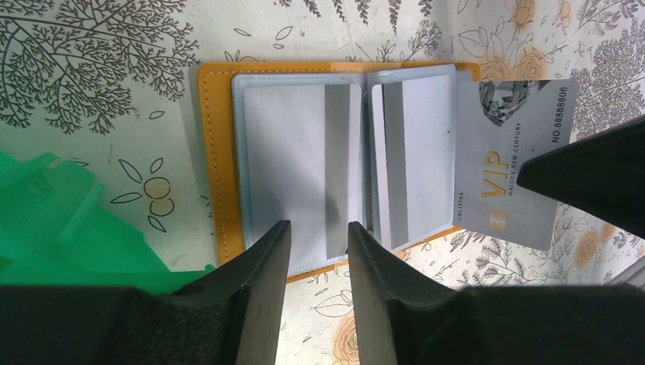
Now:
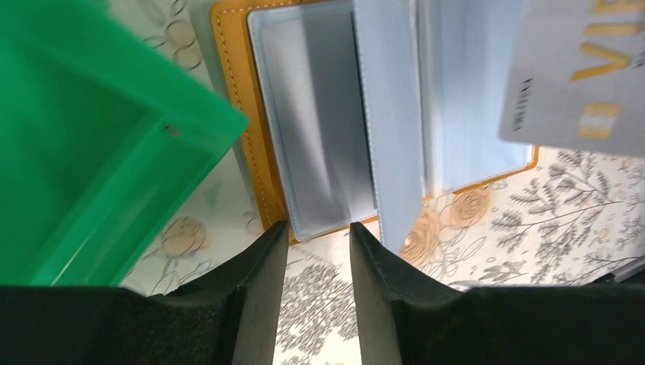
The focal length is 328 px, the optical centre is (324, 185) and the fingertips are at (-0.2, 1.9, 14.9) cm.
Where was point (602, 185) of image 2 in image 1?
[519, 268]
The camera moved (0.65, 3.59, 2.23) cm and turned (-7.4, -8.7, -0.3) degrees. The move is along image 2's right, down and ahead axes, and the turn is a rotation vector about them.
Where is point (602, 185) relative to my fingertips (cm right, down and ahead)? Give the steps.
In image 1: (519, 268)
Lens distortion: small
Without the rotation = (519, 268) rotated by (7.4, 8.7, 0.3) degrees = (587, 232)
Parallax in y = 232 - 185 = 47 px
Pixels from centre = 232 - 185 = 47 px
Depth = (focal length * move down - pixels from centre * move ahead) / parallax = (328 * 3.59 - 47 * 2.23) / 47 = (1177.52 - 104.81) / 47 = 1072.71 / 47 = 22.8 cm
Right of the camera: about 19.6 cm
Down from the camera: about 0.0 cm
Offset = (right, down, depth) - fingertips = (19.6, 0.0, 22.8) - (-0.2, 1.9, 14.9) = (19.8, -1.9, 7.9) cm
Is that point where the fingertips would close? no
